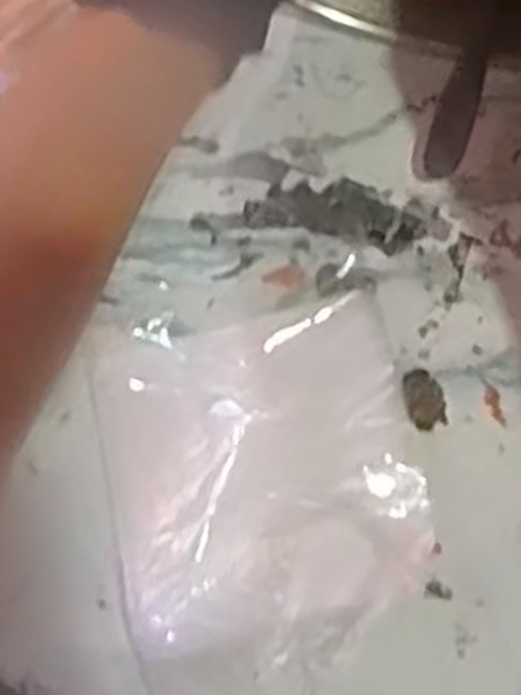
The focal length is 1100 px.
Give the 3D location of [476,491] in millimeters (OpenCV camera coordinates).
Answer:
(94, 61, 481)

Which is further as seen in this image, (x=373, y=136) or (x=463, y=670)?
(x=373, y=136)

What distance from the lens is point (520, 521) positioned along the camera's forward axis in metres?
0.48

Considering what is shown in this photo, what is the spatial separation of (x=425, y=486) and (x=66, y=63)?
0.24 meters

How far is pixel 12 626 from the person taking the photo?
1.647 feet

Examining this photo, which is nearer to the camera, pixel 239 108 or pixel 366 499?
pixel 366 499

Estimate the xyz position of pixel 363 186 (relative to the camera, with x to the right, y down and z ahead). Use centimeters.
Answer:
(4.9, -7.6, 51.6)

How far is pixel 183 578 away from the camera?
0.48 m

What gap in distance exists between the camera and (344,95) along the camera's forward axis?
0.53m

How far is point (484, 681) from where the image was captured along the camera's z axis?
467 mm

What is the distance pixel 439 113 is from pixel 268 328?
0.13 meters

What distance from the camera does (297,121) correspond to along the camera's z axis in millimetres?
528

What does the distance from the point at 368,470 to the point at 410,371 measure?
4.7cm

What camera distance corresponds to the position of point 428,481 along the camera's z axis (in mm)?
483

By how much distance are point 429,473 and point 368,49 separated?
206 millimetres

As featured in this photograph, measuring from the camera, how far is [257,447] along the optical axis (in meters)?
0.49

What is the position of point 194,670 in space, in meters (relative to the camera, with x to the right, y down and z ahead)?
(-0.025, 0.128, 0.473)

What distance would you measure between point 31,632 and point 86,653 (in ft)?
0.09

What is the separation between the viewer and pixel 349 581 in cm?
46.4

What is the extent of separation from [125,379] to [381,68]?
0.19 meters
